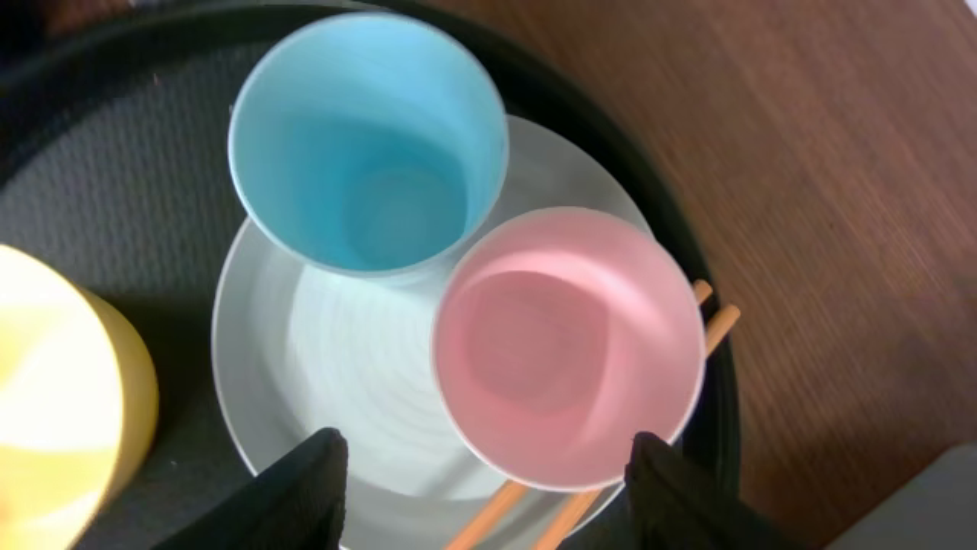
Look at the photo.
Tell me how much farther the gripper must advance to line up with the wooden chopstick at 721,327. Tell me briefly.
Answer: About 10.4 cm.
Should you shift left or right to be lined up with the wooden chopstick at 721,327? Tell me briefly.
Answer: Right, that's it.
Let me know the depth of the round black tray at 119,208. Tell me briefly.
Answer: Roughly 21.4 cm.
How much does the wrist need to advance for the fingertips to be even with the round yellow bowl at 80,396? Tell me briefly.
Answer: Close to 8.5 cm.
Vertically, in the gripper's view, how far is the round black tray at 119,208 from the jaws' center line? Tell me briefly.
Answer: Go 0.8 cm up.
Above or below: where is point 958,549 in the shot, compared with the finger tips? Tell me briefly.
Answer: In the shot, point 958,549 is below the finger tips.
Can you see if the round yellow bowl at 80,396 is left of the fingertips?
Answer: Yes
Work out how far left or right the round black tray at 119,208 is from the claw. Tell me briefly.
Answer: From here, 15.9 cm to the left.
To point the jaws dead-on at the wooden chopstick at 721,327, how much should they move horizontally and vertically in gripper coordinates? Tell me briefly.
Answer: Shift 9.7 cm to the right and 3.3 cm down.
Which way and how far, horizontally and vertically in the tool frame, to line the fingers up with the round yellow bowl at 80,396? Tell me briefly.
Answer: Move 16.2 cm to the left and 5.5 cm down.
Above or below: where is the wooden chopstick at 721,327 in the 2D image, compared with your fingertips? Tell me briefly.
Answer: The wooden chopstick at 721,327 appears above the fingertips in the 2D image.
